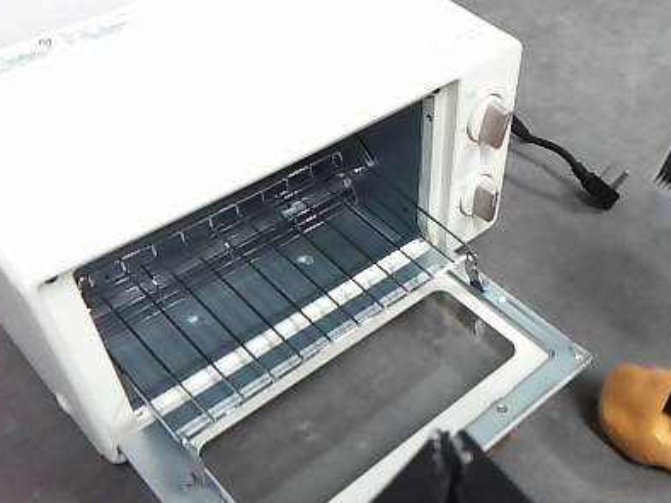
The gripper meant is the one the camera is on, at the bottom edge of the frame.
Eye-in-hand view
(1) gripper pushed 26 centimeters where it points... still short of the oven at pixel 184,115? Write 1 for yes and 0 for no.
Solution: 1
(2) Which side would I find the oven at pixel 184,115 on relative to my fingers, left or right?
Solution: left
